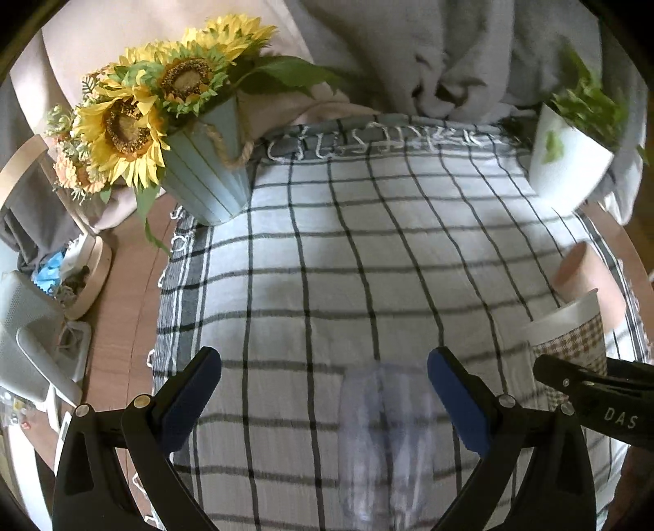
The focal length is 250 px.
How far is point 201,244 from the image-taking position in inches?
12.27

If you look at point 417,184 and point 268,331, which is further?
point 417,184

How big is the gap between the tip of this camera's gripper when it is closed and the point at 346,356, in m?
0.09

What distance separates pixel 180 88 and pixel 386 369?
0.29 meters

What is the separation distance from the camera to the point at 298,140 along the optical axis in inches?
14.12

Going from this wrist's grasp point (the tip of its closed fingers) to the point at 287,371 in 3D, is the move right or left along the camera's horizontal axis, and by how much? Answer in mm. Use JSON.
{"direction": "left", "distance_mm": 32}

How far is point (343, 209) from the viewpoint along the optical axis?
30.7 cm

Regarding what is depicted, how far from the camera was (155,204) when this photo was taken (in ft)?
1.33

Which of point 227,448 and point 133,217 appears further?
point 133,217

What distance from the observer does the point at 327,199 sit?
1.048 feet

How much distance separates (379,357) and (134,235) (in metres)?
0.46

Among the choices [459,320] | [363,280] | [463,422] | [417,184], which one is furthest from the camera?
[417,184]

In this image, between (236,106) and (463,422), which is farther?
(236,106)

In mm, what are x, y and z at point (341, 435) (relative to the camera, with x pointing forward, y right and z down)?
(178, 15, 131)

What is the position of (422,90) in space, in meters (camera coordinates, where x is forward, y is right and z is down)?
(0.298, 0.157, -0.299)

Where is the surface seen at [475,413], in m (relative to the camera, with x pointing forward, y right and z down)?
(0.063, 0.050, 0.045)

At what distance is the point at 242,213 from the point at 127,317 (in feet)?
0.75

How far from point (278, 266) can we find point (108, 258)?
1.129 feet

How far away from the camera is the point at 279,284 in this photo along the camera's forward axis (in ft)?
0.86

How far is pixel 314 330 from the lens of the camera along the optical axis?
0.23 metres

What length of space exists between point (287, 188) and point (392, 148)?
0.614ft

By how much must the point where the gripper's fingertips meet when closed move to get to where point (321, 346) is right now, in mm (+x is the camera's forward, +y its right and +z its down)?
(89, -2, 27)

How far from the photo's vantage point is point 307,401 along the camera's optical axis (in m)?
0.20

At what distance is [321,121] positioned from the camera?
14.06 inches

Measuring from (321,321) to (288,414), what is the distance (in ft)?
0.30

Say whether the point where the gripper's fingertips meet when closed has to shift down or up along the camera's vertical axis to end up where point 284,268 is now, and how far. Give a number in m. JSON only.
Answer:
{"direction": "up", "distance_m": 0.044}

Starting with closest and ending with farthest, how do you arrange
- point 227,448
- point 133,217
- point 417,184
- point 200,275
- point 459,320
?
point 227,448, point 459,320, point 200,275, point 417,184, point 133,217
